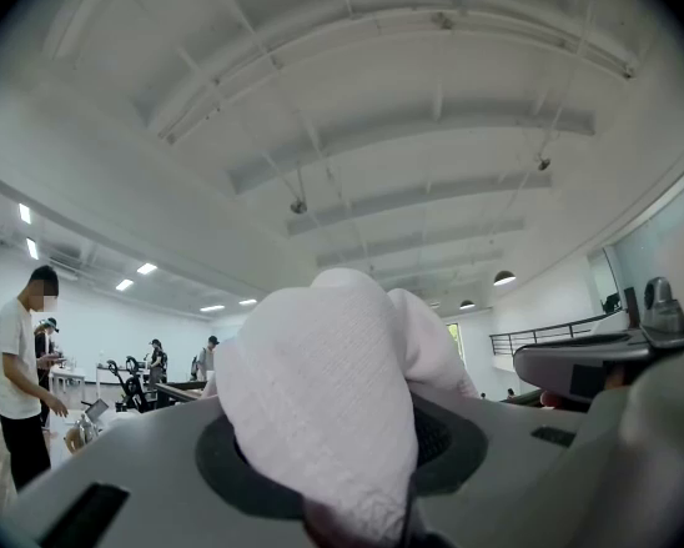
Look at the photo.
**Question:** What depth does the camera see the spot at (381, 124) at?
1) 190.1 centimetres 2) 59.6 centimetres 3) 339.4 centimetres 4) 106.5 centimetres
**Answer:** 1) 190.1 centimetres

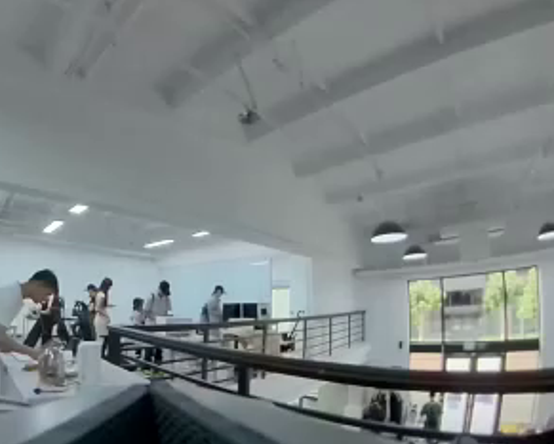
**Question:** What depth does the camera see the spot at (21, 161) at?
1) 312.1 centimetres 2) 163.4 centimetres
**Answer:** 2) 163.4 centimetres

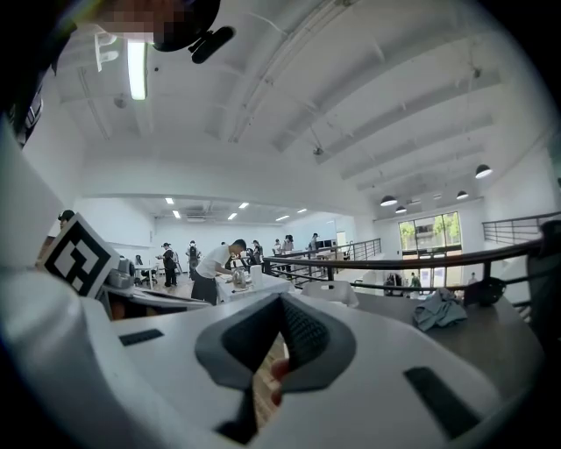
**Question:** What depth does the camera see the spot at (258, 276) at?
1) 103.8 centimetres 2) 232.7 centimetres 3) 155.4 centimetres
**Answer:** 3) 155.4 centimetres

